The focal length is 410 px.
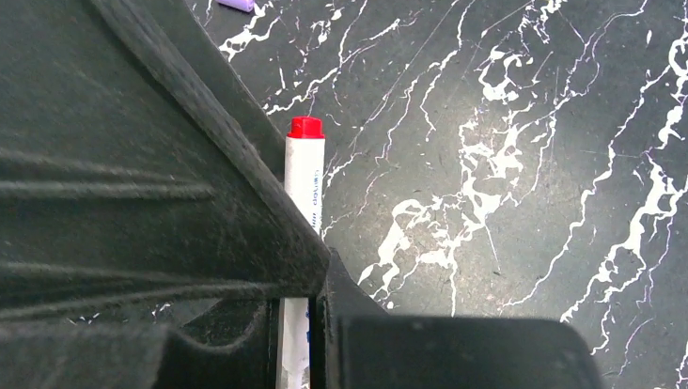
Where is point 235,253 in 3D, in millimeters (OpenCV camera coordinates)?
(-23, 12, 84)

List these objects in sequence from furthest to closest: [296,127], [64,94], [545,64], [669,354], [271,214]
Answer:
[545,64] → [669,354] → [296,127] → [271,214] → [64,94]

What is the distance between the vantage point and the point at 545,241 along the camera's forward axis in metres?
0.280

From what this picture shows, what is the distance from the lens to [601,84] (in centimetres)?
30.0

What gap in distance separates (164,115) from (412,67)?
0.268 metres

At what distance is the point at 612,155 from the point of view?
0.950 ft

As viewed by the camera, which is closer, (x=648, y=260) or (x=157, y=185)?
(x=157, y=185)

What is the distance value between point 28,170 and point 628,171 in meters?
0.333

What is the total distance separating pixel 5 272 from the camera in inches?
2.60

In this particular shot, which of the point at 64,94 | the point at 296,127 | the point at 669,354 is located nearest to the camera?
the point at 64,94

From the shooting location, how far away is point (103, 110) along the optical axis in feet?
0.207

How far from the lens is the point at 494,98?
302 mm

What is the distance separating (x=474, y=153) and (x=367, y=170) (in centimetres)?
7.6

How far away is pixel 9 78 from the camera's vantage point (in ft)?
0.186

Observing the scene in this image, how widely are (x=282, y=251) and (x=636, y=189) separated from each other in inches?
11.37

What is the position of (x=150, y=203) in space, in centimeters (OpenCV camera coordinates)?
(-3.5, 0.2, 7.2)

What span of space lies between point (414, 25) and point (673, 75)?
18.6 cm

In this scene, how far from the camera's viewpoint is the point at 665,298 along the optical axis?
0.884 ft

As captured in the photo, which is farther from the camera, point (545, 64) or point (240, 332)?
point (545, 64)

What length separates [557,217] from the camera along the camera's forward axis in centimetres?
28.3

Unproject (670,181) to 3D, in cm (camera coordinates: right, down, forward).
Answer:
(22.1, -0.8, 28.4)

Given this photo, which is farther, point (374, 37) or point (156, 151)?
point (374, 37)

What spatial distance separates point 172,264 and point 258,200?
0.84 inches
